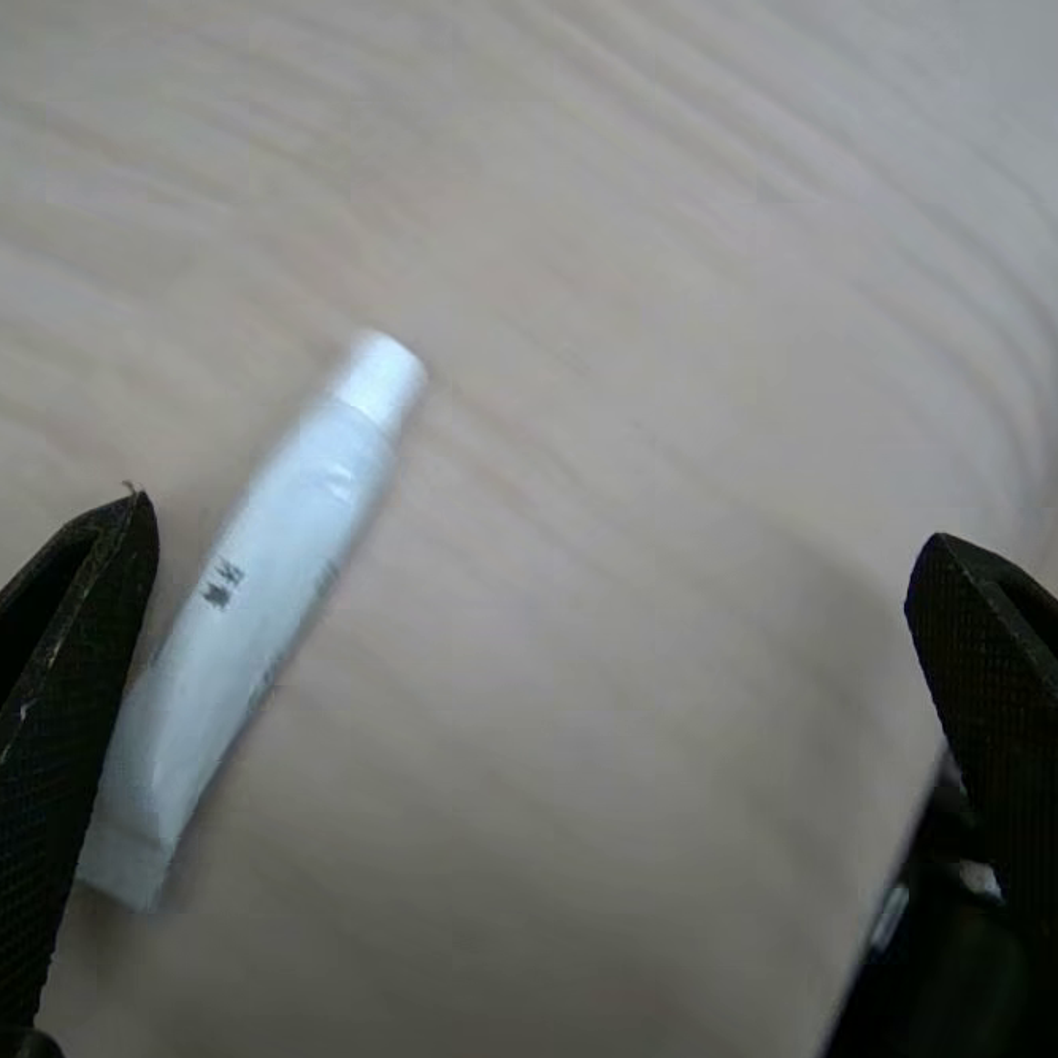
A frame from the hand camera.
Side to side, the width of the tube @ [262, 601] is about 1.4 cm.
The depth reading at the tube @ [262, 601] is 12.2 cm.
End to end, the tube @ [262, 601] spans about 7.7 cm.
